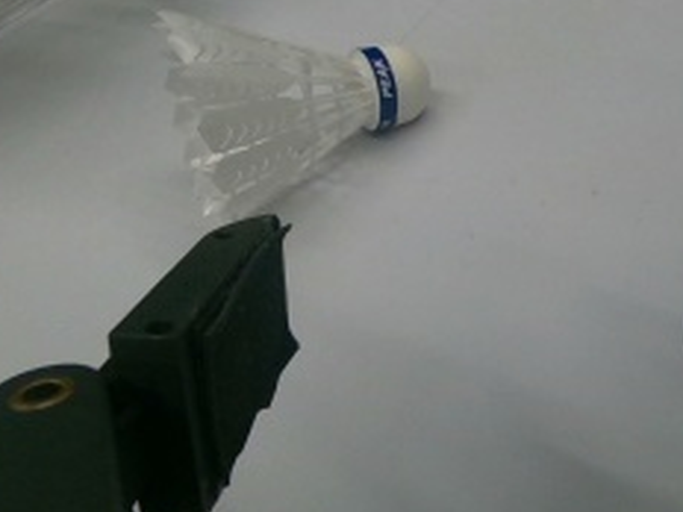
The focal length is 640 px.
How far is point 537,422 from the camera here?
128mm

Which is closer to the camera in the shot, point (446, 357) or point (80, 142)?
point (446, 357)

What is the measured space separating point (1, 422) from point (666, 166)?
0.530ft

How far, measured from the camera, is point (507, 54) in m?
0.224

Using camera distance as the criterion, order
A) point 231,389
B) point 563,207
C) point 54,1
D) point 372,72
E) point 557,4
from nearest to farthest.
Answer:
point 231,389 < point 563,207 < point 372,72 < point 557,4 < point 54,1

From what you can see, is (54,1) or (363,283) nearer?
(363,283)

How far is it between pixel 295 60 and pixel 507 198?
0.072 metres

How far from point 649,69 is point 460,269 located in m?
0.101

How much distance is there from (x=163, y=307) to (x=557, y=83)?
0.170m

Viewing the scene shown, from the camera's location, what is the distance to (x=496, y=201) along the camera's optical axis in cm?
17.5

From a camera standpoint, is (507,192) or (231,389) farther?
(507,192)

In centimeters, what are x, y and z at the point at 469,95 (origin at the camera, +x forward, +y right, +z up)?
(21.2, 4.4, 5.4)

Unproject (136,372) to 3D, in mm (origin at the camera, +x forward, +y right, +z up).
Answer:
(72, -21, -12)

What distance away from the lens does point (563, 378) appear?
0.132m

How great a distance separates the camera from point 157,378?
2.79 inches

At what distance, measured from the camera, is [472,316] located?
0.151m

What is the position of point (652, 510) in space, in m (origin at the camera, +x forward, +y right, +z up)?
(0.110, 0.056, -0.046)

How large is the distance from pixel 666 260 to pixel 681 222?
1.4cm

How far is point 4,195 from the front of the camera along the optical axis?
250mm

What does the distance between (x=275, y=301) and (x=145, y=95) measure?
206 mm

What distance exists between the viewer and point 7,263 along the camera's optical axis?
0.720 feet

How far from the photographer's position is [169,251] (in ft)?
0.658

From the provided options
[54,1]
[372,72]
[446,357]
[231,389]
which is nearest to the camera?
[231,389]
